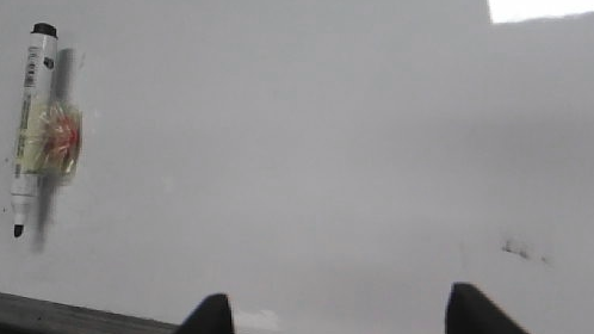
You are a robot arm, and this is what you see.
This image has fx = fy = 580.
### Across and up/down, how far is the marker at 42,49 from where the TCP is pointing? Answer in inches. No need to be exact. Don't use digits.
Left by seven inches / up by one inch.

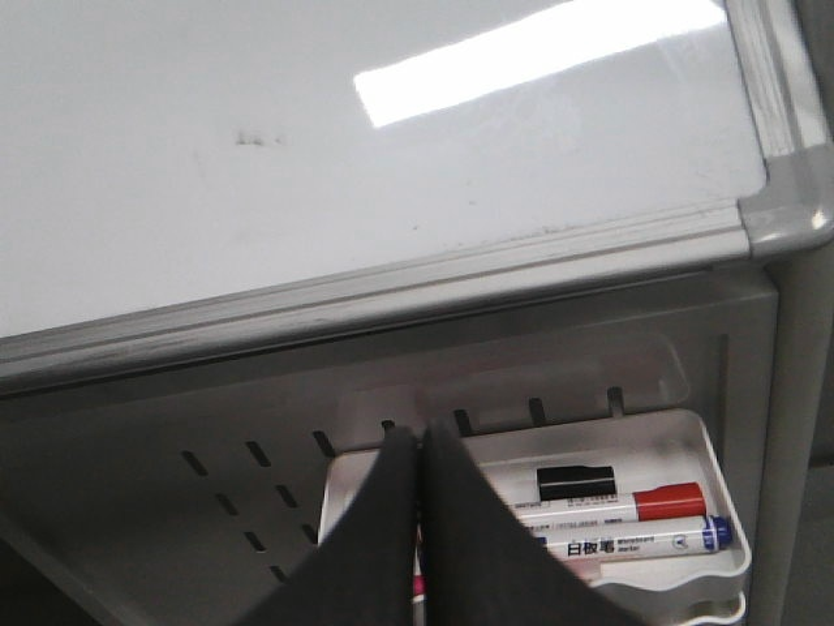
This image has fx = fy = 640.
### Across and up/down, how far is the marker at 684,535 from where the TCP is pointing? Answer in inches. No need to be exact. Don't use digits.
Right by five inches / down by five inches.

